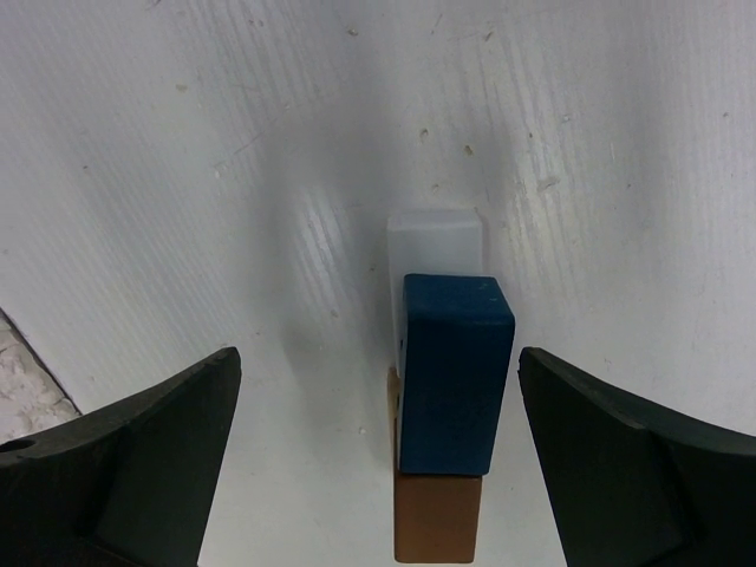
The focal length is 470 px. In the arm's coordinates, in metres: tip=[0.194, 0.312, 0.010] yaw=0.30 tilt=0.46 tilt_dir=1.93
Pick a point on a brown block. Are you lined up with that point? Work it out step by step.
Brown block: at (437, 508)
Going straight down, the gripper lands at: (385, 310)
Gap right in the picture ≈ 0.019 m
Gap up in the picture ≈ -0.050 m
Picture right, in the arm's axes = (cos(yaw), sin(yaw)) = (cos(0.30), sin(0.30)) = (0.955, 0.296)
Picture up, in the arm's axes = (-sin(yaw), cos(yaw)) = (-0.296, 0.955)
Move = gap right × picture right + gap up × picture up = 0.019 × (0.955, 0.296) + (-0.050) × (-0.296, 0.955) = (0.033, -0.042) m
Target = tip + move = (0.194, 0.312) + (0.033, -0.042) = (0.227, 0.270) m
Length of the move = √(0.033² + (-0.042)²) = 0.053 m
Lined up (within 0.02 m)? 0.053 ≥ 0.02, so no
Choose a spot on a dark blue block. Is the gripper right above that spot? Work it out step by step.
Dark blue block: at (457, 337)
Going straight down, the gripper lands at: (385, 310)
Gap right in the picture ≈ 0.021 m
Gap up in the picture ≈ 0.015 m (measured in the arm's xy plane; from this camera angle, the point appears below the landing spot)
Picture right, in the arm's axes = (cos(yaw), sin(yaw)) = (cos(0.30), sin(0.30)) = (0.955, 0.296)
Picture up, in the arm's axes = (-sin(yaw), cos(yaw)) = (-0.296, 0.955)
Move = gap right × picture right + gap up × picture up = 0.021 × (0.955, 0.296) + 0.015 × (-0.296, 0.955) = (0.016, 0.021) m
Target = tip + move = (0.194, 0.312) + (0.016, 0.021) = (0.210, 0.333) m
Length of the move = √(0.016² + 0.021²) = 0.026 m
Lined up (within 0.02 m)? 0.026 ≥ 0.02, so no
